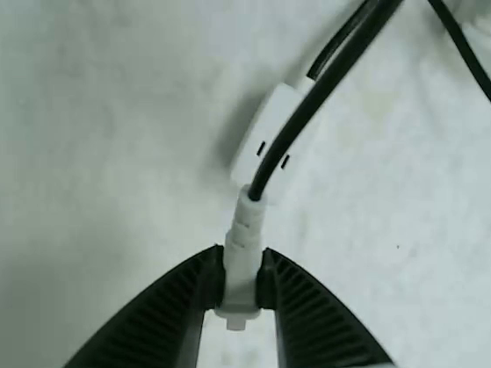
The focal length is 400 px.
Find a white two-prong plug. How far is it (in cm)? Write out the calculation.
Location: (238, 286)
Edges: (223, 254), (261, 260)
Size in the image = √((261 - 223)² + (260 - 254)²) = 38 px
Physical size ≈ 1.2 cm
Depth = focal length · physical size / size in the image = 400 · 1.2 / 38 = 12.6 cm
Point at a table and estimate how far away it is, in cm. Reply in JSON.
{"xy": [75, 131], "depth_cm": 18.6}
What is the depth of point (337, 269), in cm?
20.1
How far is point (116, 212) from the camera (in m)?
0.192
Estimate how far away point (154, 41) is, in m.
0.182
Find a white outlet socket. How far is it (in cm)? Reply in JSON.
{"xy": [263, 131], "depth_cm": 17.0}
